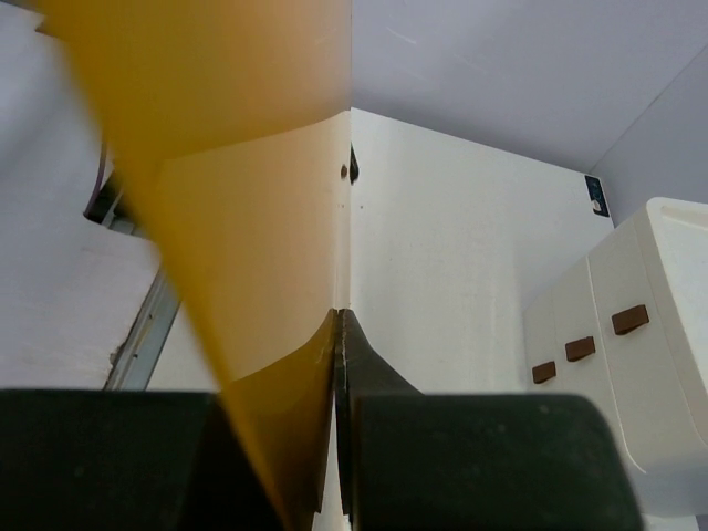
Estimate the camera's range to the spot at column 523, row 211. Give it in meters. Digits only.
0.793

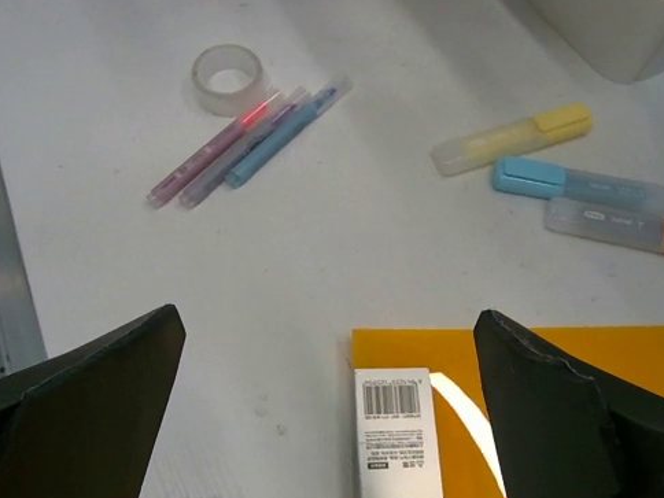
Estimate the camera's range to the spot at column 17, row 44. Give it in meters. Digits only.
0.415

